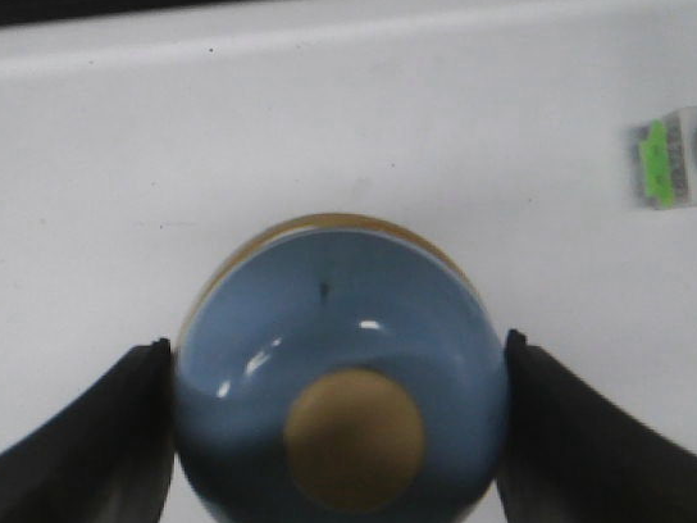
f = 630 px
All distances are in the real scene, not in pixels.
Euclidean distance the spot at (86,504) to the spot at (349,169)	0.21 m
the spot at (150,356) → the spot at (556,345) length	0.21 m
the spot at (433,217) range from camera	0.28 m
